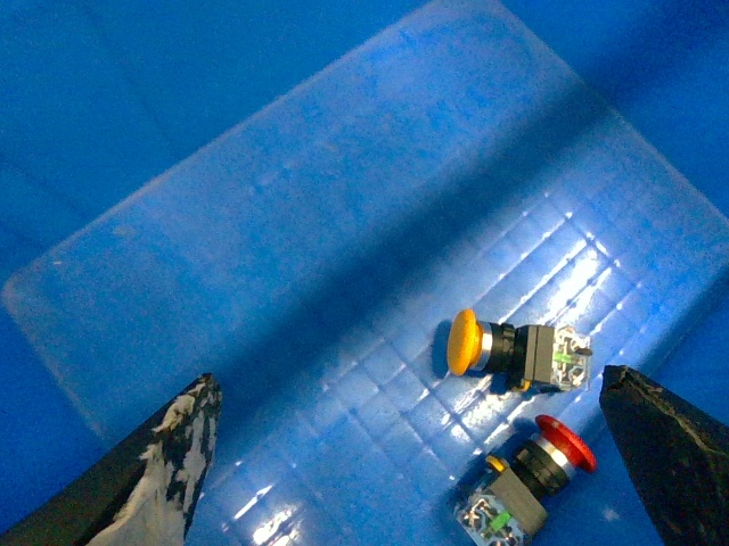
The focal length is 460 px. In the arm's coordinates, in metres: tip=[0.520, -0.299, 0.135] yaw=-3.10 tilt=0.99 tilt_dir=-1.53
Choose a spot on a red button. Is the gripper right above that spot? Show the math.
Red button: pixel (558, 445)
Where the gripper would land: (399, 461)
Offset right in the picture ≈ 0.083 m
Offset up in the picture ≈ 0.005 m
Picture right, in the arm's axes = (cos(yaw), sin(yaw)) = (cos(-3.10), sin(-3.10)) = (-0.999, -0.042)
Picture up, in the arm's axes = (-sin(yaw), cos(yaw)) = (0.042, -0.999)
Move = offset right × picture right + offset up × picture up = 0.083 × (-0.999, -0.042) + 0.005 × (0.042, -0.999) = (-0.083, -0.008) m
Target = tip + move = (0.520, -0.299) + (-0.083, -0.008) = (0.437, -0.307) m
Length of the move = √((-0.083)² + (-0.008)²) = 0.083 m
Lined up (within 0.02 m)? 0.083 ≥ 0.02, so no
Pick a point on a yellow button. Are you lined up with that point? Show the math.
Yellow button: pixel (473, 344)
Where the gripper would land: (399, 461)
Offset right in the picture ≈ 0.042 m
Offset up in the picture ≈ 0.055 m
Picture right, in the arm's axes = (cos(yaw), sin(yaw)) = (cos(-3.10), sin(-3.10)) = (-0.999, -0.042)
Picture up, in the arm's axes = (-sin(yaw), cos(yaw)) = (0.042, -0.999)
Move = offset right × picture right + offset up × picture up = 0.042 × (-0.999, -0.042) + 0.055 × (0.042, -0.999) = (-0.040, -0.057) m
Target = tip + move = (0.520, -0.299) + (-0.040, -0.057) = (0.480, -0.356) m
Length of the move = √((-0.040)² + (-0.057)²) = 0.070 m
Lined up (within 0.02 m)? 0.070 ≥ 0.02, so no
